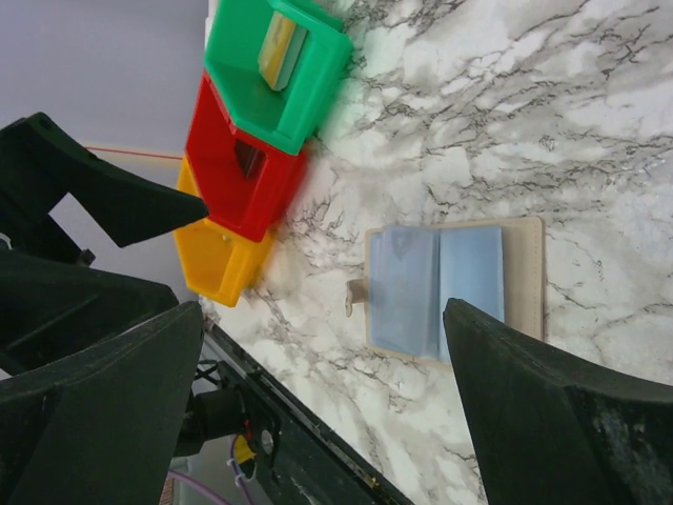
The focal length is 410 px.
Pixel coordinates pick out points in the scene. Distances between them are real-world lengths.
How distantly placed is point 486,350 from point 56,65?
29.86 inches

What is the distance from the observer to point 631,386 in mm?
69

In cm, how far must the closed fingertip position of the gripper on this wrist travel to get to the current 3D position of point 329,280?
26.5

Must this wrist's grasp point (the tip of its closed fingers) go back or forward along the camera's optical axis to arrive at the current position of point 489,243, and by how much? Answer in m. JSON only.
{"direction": "forward", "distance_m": 0.099}

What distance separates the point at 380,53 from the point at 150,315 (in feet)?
0.919

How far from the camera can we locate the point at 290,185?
46.4 centimetres

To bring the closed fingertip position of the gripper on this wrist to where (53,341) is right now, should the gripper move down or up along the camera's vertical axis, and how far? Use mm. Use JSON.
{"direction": "down", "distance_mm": 25}

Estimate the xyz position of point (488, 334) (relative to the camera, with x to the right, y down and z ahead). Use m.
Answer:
(0.038, 0.020, 0.105)

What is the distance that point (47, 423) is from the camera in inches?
2.70

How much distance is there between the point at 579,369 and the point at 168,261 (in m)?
0.780

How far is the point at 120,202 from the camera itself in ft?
0.914

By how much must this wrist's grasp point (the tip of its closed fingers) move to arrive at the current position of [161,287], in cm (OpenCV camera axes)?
(-8.4, -0.3, 6.0)

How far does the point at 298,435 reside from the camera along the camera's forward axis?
0.470 meters

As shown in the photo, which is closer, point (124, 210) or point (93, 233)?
point (124, 210)

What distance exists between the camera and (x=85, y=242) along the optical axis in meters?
0.683

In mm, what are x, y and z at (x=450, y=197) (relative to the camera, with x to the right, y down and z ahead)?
(79, -41, 292)

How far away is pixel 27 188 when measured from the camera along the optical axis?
245 millimetres

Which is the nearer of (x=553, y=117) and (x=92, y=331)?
(x=92, y=331)

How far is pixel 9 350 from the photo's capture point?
0.195 m

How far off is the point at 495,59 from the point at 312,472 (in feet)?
1.389

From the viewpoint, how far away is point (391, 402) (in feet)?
1.126

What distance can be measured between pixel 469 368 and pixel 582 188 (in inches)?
6.03

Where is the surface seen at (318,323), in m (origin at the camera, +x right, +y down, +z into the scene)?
(-0.022, 0.072, 0.433)

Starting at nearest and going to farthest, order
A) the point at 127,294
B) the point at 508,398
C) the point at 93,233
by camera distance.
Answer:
the point at 508,398, the point at 127,294, the point at 93,233

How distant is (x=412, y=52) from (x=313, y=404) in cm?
35.0

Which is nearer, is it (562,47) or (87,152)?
(562,47)

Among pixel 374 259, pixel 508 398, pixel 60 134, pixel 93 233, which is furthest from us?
pixel 93 233
